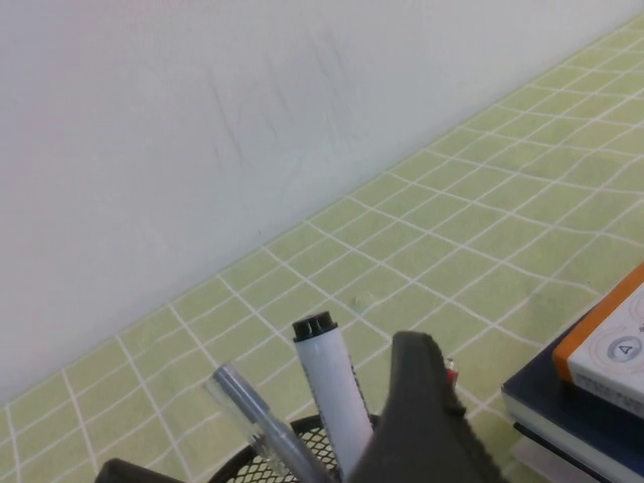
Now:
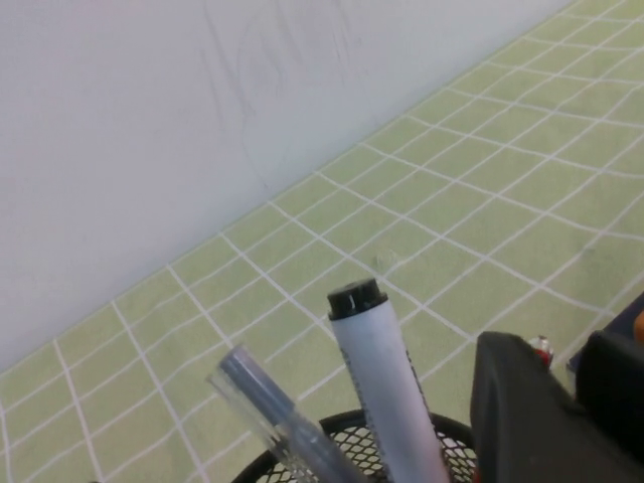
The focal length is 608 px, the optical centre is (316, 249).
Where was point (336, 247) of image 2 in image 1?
[321, 288]
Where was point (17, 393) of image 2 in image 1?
[28, 418]
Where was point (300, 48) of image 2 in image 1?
[294, 112]
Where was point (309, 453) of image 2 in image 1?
[280, 446]
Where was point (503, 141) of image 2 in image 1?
[471, 198]
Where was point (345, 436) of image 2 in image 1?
[310, 435]
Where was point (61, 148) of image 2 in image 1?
[79, 196]
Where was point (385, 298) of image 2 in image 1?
[336, 325]
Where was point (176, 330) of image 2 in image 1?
[175, 361]
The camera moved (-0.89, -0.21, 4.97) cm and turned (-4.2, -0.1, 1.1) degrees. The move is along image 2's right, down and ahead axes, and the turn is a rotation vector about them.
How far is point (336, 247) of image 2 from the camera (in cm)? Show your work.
Match in image 1: (321, 288)
Lens distortion: small
Without the rotation = (321, 288) rotated by (4.2, 0.1, -1.1) degrees = (322, 243)
Disparity in x = 322 - 336 = -14 px
Pixels from centre = 322 - 316 = 6 px
Depth = (focal length * move right - pixels from centre * move ahead) / disparity = (608 * (-0.89) - 6 * 4.97) / (-14) = (-541.12 - 29.82) / (-14) = -570.94 / (-14) = 40.8 cm
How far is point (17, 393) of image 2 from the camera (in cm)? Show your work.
Match in image 1: (28, 418)
Lens distortion: small
Without the rotation = (28, 418) rotated by (4.2, 0.1, -1.1) degrees = (37, 376)
Disparity in x = 37 - 17 = 20 px
Pixels from centre = 37 - 316 = -279 px
Depth = (focal length * move right - pixels from centre * move ahead) / disparity = (608 * (-0.89) - (-279) * 4.97) / 20 = (-541.12 - (-1386.63)) / 20 = 845.51 / 20 = 42.3 cm
